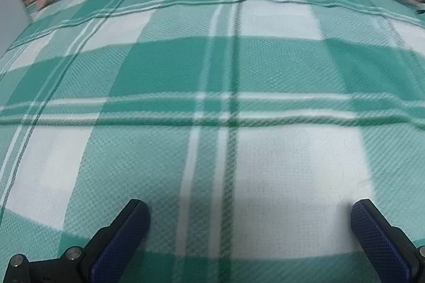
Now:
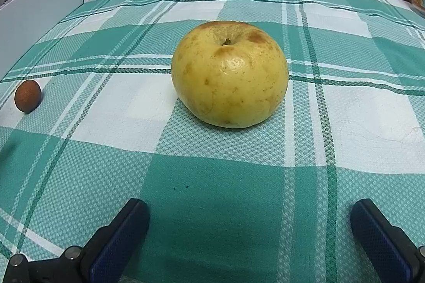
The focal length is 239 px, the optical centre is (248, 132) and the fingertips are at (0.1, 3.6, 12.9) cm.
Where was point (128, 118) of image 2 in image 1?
[40, 192]
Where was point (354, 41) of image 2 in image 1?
[299, 49]
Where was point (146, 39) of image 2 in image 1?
[67, 77]
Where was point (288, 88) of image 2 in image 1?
[194, 139]
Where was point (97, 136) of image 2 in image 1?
[20, 211]
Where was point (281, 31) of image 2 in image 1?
[204, 49]
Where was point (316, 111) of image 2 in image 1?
[222, 174]
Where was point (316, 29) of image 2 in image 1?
[250, 38]
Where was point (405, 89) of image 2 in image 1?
[357, 118]
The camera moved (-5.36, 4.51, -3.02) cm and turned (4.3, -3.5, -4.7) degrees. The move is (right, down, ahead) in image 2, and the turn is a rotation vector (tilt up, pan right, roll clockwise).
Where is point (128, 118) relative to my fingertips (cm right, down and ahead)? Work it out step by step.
Same point in image 1: (40, 192)
Lens distortion: too large to triangulate
Depth by eye ≈ 15.1 cm
Right of the camera ≈ -8.4 cm
Down from the camera ≈ -1.0 cm
Offset = (right, down, depth) − fingertips = (-8.4, -1.0, 15.1) − (0.1, 3.6, 12.9) = (-8.5, -4.6, 2.2) cm
If I closed now, would that point be between the fingertips? no
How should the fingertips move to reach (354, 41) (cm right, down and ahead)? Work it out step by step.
Same point in image 1: (299, 49)
Lens distortion: too large to triangulate
Depth by eye ≈ 22.1 cm
Right of the camera ≈ 11.2 cm
Down from the camera ≈ -9.6 cm
Offset = (right, down, depth) − fingertips = (11.2, -9.6, 22.1) − (0.1, 3.6, 12.9) = (11.1, -13.2, 9.2) cm
If I closed now, would that point be between the fingertips? no
